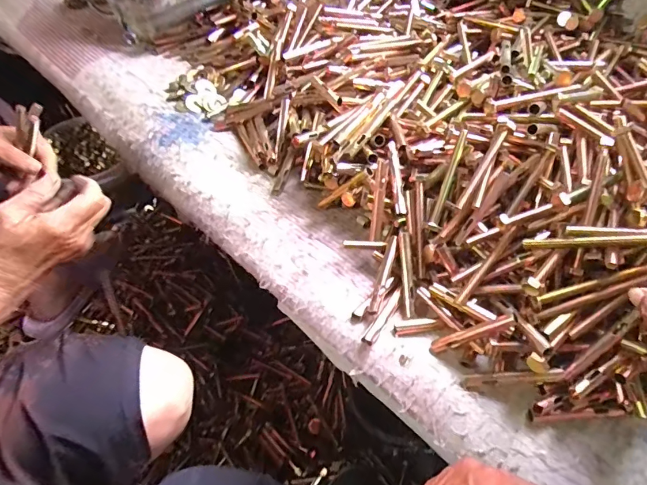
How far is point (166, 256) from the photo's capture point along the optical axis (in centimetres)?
98.0

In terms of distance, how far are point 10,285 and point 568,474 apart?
1.669 feet

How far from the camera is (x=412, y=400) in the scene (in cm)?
38.1

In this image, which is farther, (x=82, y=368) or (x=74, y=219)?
(x=82, y=368)

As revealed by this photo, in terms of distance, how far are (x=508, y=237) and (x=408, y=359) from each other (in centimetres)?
14.7

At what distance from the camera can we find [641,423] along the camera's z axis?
0.364 meters

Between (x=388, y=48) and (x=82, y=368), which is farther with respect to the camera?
(x=388, y=48)

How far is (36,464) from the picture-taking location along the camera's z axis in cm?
42.8

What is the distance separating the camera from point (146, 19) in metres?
0.666

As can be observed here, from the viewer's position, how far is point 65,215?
42.7 cm

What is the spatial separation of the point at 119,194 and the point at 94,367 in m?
0.706

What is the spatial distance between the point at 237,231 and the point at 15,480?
0.305m

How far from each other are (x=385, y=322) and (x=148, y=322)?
60.7 centimetres

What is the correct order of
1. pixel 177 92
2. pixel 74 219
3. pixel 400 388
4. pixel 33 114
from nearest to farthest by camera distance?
pixel 400 388, pixel 74 219, pixel 33 114, pixel 177 92

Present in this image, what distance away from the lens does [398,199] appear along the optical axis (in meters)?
0.448

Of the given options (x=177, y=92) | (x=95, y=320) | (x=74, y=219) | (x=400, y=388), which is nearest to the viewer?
(x=400, y=388)

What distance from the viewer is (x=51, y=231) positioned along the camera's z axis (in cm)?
41.2

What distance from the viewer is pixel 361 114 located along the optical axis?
50.0 centimetres

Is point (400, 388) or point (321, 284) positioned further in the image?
point (321, 284)

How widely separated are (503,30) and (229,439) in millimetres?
800

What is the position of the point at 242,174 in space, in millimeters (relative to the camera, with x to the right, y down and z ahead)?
(-101, -86, 564)

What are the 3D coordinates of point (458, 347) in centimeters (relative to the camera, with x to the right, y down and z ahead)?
(13.0, 10.0, 40.5)

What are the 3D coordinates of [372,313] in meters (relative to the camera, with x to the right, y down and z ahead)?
(0.048, 0.069, 0.416)
